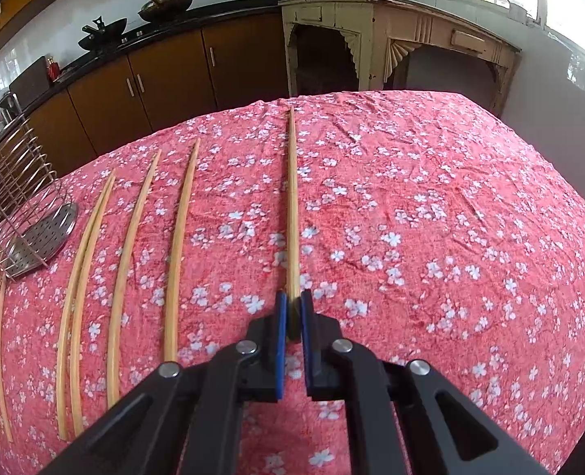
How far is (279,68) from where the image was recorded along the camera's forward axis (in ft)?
3.695

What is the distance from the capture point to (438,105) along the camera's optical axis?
312 millimetres

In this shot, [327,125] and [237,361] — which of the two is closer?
[237,361]

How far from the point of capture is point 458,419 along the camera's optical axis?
0.129ft

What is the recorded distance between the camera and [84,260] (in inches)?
5.91

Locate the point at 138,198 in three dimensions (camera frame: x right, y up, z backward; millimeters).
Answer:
(-136, 35, -191)

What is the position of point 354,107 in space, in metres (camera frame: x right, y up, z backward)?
(0.079, 0.168, -0.286)

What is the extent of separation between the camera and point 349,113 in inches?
10.64

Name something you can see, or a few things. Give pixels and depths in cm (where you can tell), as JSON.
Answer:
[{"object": "tablecloth", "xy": [417, 216], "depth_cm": 16.7}, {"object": "wire rack", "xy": [13, 199]}, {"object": "chopsticks", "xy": [176, 256], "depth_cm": 15.0}]

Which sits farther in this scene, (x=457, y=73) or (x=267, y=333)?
(x=457, y=73)

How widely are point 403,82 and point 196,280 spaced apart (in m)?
1.754

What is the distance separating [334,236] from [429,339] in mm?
87

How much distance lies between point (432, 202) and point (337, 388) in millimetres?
167

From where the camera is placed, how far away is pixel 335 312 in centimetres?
12.8

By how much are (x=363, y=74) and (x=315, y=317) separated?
0.676m

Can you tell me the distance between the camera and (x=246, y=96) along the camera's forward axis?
1.200m

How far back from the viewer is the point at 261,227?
167 millimetres
